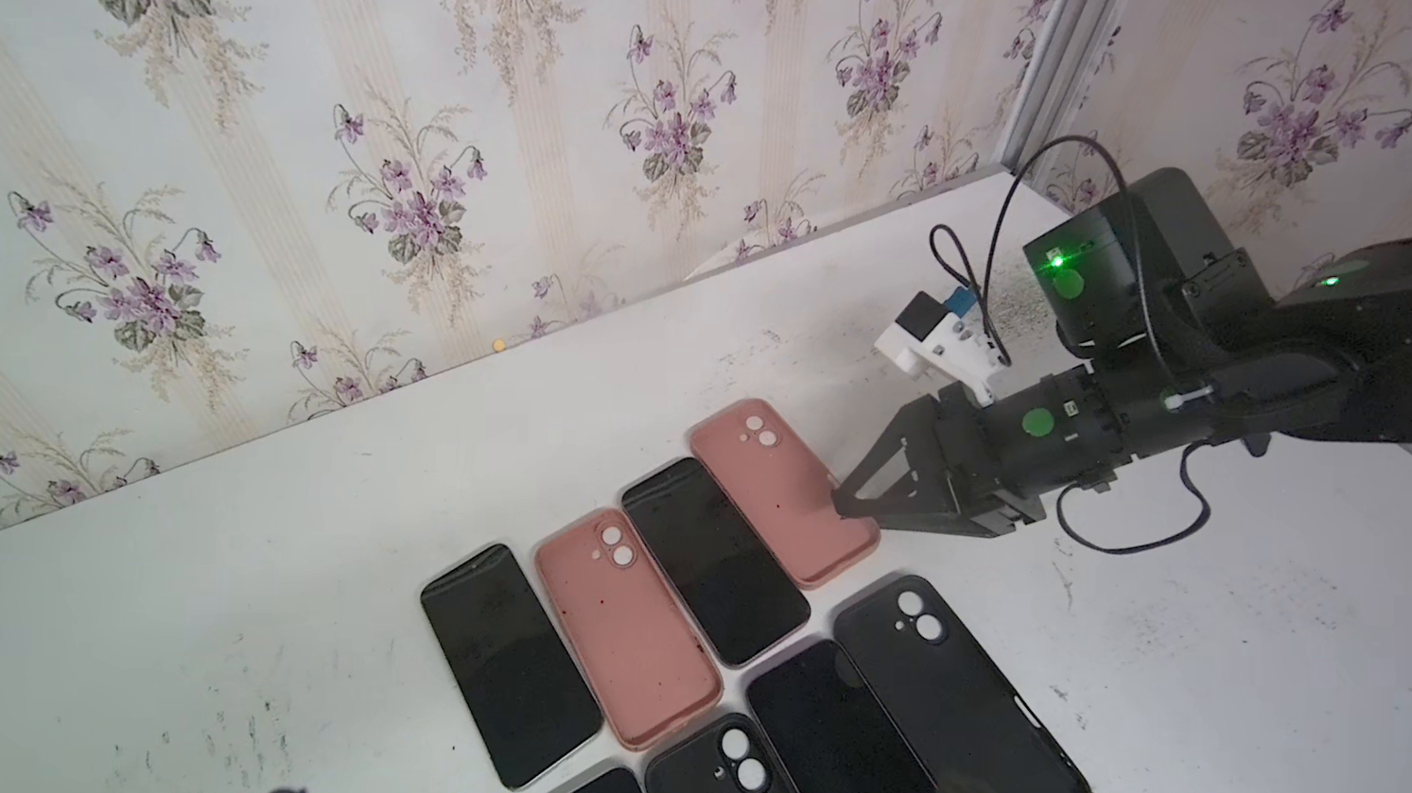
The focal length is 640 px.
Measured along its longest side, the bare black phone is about 5.7 inches.
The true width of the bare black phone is 2.8 inches.
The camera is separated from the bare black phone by 17.8 inches.
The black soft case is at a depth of 15.4 inches.
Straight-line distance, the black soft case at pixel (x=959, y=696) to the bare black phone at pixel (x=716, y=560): 6.6 inches.
